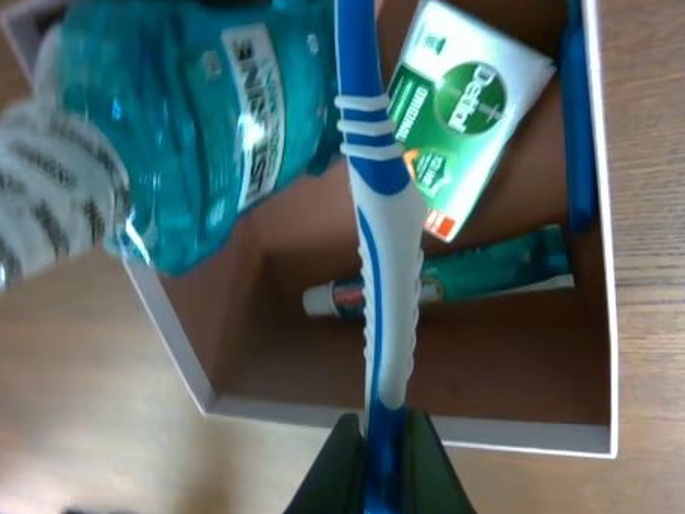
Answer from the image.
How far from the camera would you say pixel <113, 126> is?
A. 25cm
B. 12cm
B
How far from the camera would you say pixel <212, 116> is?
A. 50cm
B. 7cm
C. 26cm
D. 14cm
D
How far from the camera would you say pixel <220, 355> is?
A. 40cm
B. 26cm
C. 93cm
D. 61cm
B
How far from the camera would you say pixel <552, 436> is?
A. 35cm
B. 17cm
B
